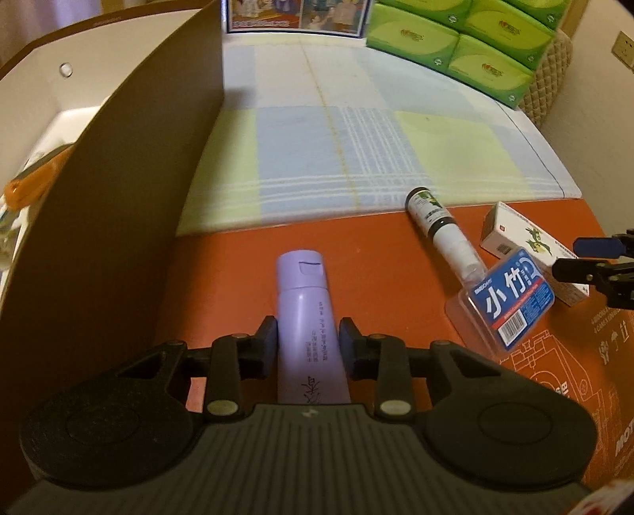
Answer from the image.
Length of the straight line joining the surface at (427, 301) and the lilac tube located at (307, 313)? -> Around 9.5 cm
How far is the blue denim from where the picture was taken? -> I don't see the blue denim anywhere in the frame.
Can you tell how far the tall brown cardboard box wall located at (119, 198) is from the camera? -> Around 10.8 cm
I need to know: is the white medicine box over 8.5 cm from the camera? -> Yes
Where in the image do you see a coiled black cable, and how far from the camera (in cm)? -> I don't see the coiled black cable anywhere in the frame.
